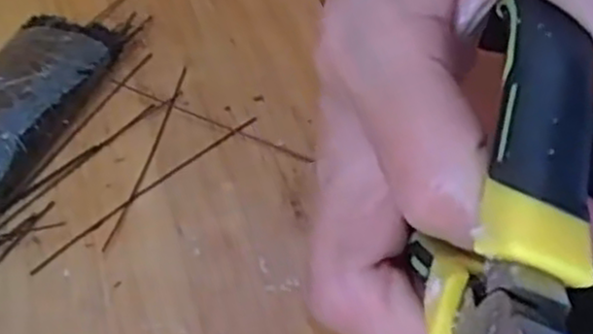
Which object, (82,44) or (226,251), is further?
(82,44)

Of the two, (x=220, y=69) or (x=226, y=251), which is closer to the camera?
(x=226, y=251)

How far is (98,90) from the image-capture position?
288 millimetres

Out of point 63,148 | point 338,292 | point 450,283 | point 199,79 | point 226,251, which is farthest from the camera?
point 199,79

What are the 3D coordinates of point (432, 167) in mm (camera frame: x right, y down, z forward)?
(25, 0, 143)

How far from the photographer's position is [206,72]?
0.997ft

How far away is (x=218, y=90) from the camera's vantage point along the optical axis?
29.5 centimetres

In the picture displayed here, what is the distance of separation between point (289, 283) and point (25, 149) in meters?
0.10

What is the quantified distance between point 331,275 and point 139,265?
84 mm

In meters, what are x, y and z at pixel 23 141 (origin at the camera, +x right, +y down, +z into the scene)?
(-0.094, -0.009, 0.255)

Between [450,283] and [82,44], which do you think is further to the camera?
[82,44]

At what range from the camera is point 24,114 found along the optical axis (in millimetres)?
258

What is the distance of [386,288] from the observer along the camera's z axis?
16.7 cm

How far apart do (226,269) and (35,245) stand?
0.205 ft

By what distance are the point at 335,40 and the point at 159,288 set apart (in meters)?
0.10

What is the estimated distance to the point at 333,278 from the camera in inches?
6.68

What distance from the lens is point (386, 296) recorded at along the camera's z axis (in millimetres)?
167

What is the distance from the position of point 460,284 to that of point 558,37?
52 mm

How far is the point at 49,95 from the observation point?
0.27 metres

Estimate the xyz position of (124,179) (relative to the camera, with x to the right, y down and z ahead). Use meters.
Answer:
(-0.060, 0.004, 0.259)

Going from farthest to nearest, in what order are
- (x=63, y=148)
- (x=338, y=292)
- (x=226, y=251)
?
(x=63, y=148) → (x=226, y=251) → (x=338, y=292)

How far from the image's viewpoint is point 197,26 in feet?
1.09

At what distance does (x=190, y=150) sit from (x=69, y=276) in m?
0.07
